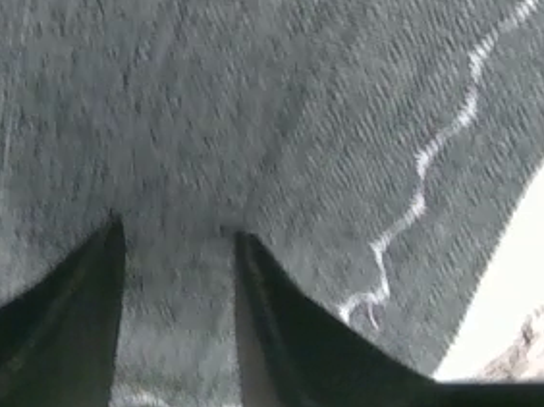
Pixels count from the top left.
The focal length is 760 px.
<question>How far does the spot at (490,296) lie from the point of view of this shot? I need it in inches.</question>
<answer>Somewhere near 7.1 inches.</answer>
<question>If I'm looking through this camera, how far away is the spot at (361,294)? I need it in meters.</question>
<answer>Depth: 0.168 meters.</answer>
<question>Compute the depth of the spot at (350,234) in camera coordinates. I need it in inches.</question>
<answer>The spot at (350,234) sits about 6.3 inches away.</answer>
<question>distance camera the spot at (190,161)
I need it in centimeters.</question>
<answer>The spot at (190,161) sits about 14.2 centimeters away.</answer>
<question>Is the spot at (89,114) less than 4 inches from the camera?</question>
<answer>no</answer>
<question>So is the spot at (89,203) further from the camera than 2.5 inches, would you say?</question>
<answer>yes</answer>
